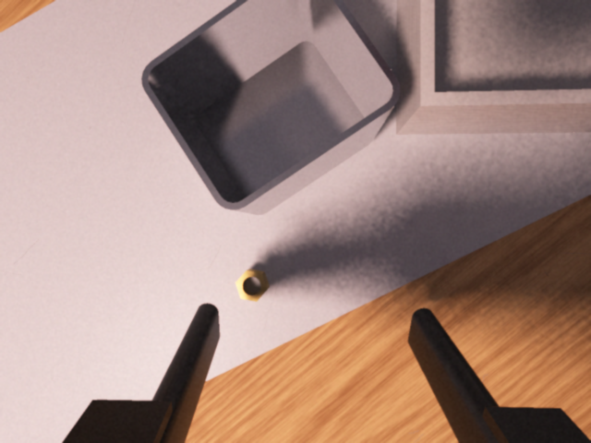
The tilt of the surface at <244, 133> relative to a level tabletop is 0°.
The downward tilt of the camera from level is 86°.
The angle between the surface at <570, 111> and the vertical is 0°.
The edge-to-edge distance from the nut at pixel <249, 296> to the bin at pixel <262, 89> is 2.5 centimetres.
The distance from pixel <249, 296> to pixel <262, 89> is 9.5 centimetres.
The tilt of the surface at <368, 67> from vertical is 0°.
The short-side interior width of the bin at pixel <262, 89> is 5.5 centimetres.
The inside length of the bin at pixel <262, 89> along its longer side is 6.6 centimetres.
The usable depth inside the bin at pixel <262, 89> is 4.2 centimetres.
